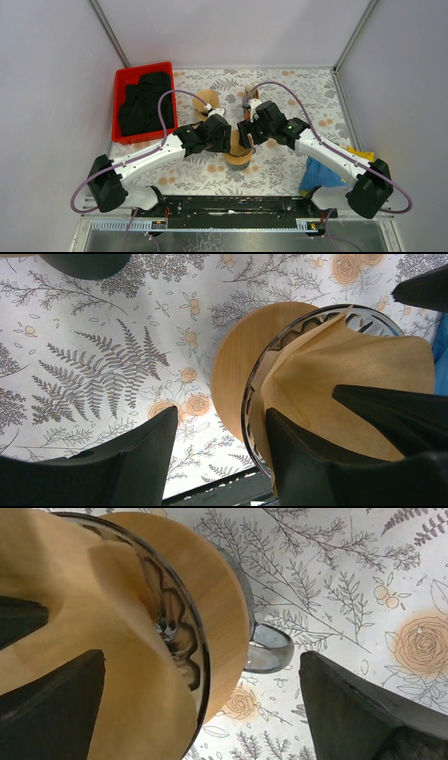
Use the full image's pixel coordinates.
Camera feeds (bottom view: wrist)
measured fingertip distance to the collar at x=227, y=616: 4 cm.
